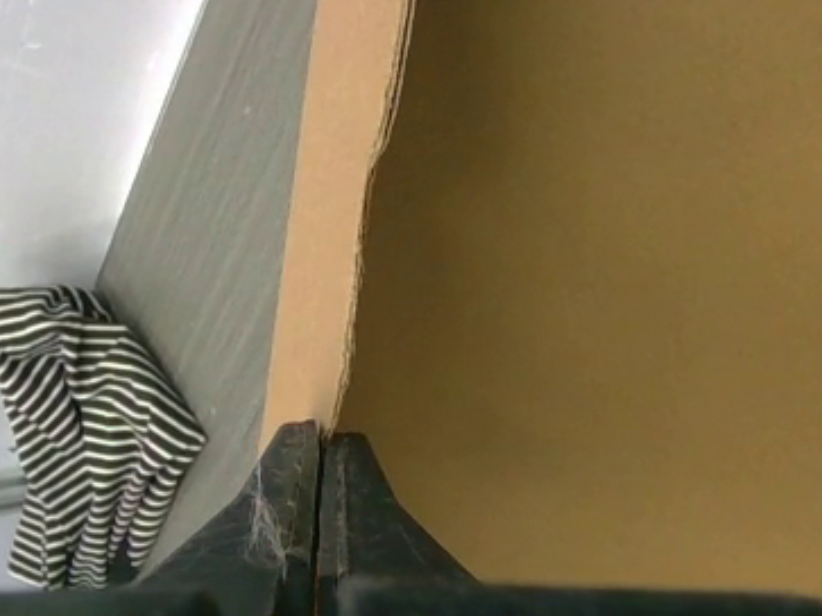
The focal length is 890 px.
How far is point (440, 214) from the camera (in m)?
0.212
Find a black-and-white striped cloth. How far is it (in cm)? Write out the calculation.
Pixel: (107, 438)
Endpoints: (85, 290), (113, 560)
Apparent size = sqrt((113 - 85)^2 + (560 - 290)^2) = 271 px
Physical size ≈ 18.3 cm
Distance = focal length * physical size / apparent size = 890 * 18.3 / 271 = 60.1 cm
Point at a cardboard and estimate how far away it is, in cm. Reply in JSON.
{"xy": [700, 311], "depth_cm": 23.6}
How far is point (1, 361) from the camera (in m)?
0.573
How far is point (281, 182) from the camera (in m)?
0.458
